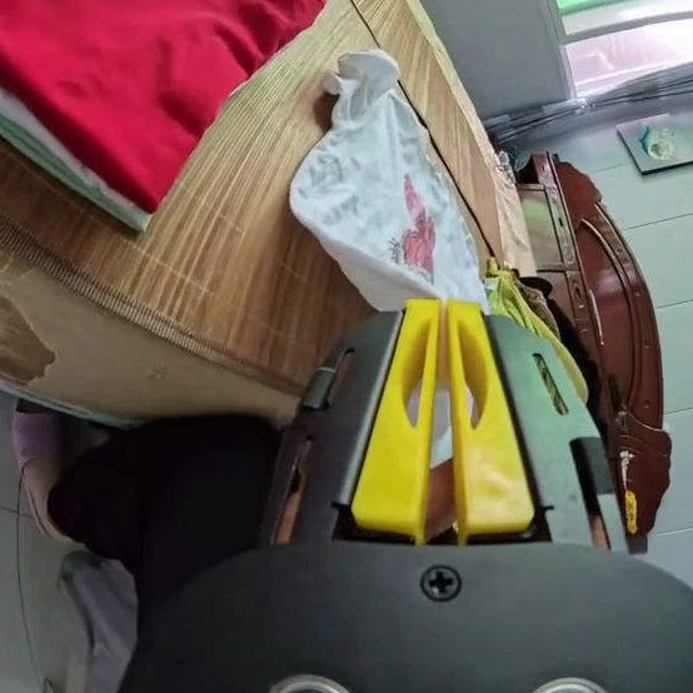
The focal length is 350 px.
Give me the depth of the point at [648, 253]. 1.63 m.
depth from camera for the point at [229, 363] 0.33 m.
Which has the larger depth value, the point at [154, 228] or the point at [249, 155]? The point at [249, 155].
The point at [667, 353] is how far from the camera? 1.41 m.
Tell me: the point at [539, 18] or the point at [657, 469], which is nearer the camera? The point at [657, 469].
